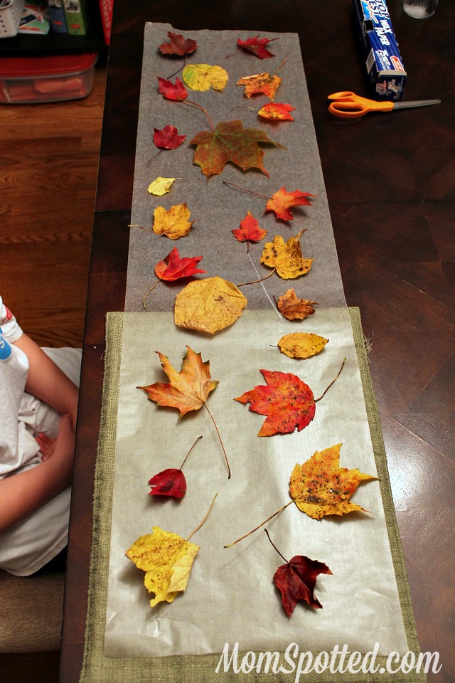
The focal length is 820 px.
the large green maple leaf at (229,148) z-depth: 1.339 metres
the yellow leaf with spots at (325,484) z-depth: 1.028 metres
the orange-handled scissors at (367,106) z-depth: 1.415 metres
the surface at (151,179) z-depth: 1.316 metres
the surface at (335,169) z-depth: 1.353 metres
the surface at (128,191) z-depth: 1.311 metres
